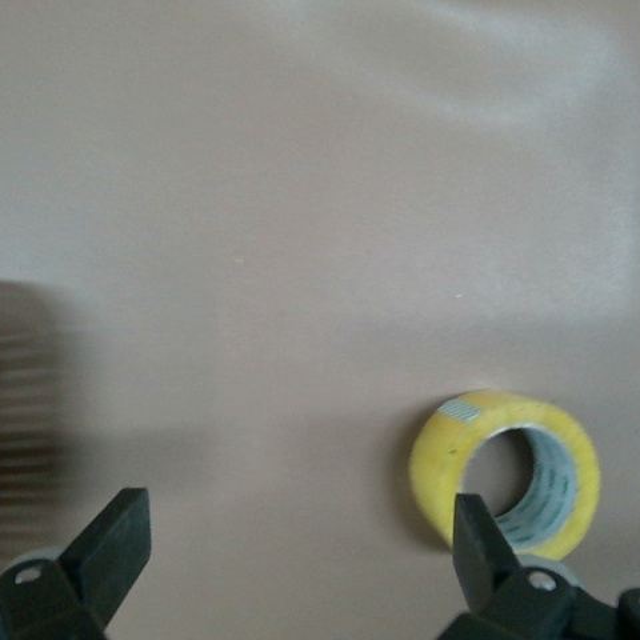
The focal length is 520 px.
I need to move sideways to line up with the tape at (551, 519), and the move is 15 cm right.
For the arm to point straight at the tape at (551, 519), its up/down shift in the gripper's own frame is 8 cm down.
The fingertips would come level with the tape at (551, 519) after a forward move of 16 cm.
